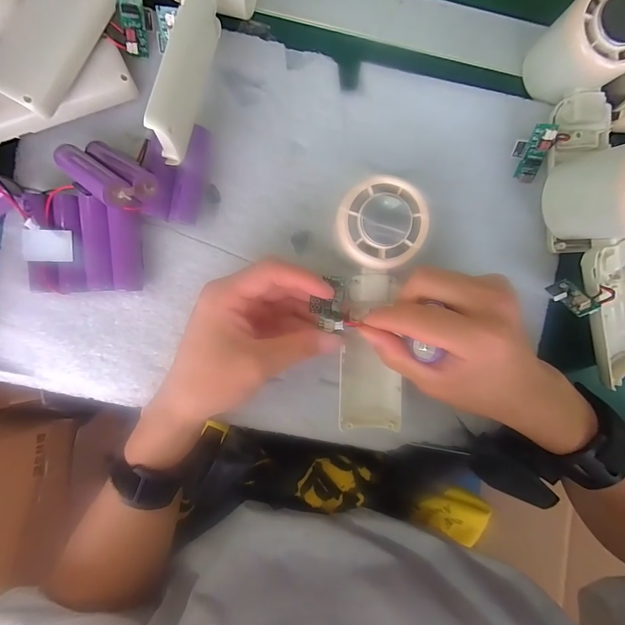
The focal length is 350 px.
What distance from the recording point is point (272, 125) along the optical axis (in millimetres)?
253

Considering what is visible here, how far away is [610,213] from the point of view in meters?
0.213

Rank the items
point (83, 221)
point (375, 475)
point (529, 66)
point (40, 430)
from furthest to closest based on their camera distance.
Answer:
point (40, 430)
point (375, 475)
point (529, 66)
point (83, 221)

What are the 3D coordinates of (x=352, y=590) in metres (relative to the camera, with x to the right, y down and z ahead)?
(0.028, 0.195, 0.243)

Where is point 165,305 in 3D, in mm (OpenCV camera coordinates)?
(-109, -5, 257)

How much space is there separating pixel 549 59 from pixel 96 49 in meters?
0.306

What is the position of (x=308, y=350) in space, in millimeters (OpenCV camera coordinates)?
(-3, 24, 216)

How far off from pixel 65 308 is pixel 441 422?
0.297 metres

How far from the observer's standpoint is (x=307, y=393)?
26.3 cm

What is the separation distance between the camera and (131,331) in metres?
0.259

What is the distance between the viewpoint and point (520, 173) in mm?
259

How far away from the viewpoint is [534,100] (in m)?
0.264

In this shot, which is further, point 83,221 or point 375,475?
point 375,475

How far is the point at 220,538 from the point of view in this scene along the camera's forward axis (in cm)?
28.3

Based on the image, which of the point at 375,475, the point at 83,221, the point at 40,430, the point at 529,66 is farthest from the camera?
the point at 40,430

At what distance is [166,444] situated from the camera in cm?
22.0

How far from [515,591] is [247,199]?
350mm

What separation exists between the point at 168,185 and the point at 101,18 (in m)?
0.106

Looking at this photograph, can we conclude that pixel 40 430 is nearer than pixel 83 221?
No

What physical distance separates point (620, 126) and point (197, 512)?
0.460 m

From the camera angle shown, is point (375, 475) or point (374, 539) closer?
point (374, 539)

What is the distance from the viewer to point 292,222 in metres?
0.262

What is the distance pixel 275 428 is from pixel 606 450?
21.4 centimetres
